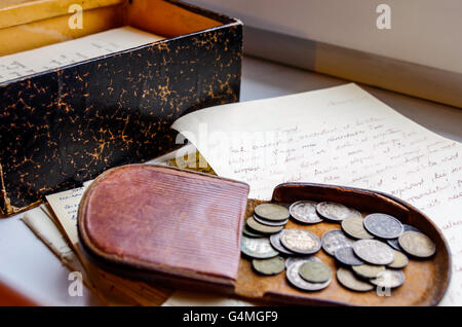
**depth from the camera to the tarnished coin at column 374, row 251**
13.3in

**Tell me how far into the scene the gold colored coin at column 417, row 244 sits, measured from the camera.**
13.5in

